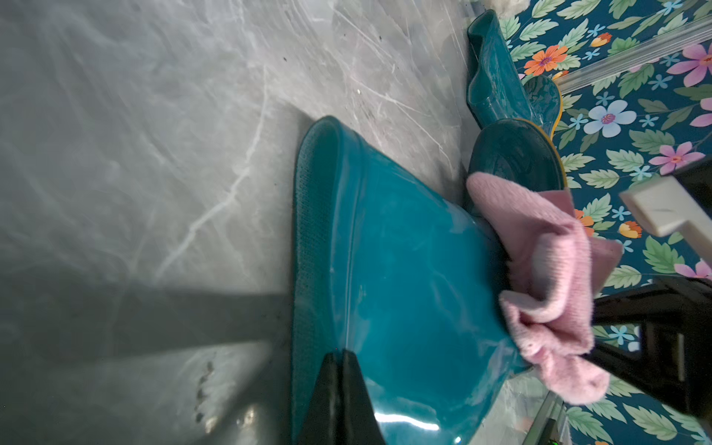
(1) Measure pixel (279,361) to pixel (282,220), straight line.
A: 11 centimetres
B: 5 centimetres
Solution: B
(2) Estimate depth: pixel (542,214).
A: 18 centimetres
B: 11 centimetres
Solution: A
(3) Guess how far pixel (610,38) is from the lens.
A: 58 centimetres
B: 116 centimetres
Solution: A
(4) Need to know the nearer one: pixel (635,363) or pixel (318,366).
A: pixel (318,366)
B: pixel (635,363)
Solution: A
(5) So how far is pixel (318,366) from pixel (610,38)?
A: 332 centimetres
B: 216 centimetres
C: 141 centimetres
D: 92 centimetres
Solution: D
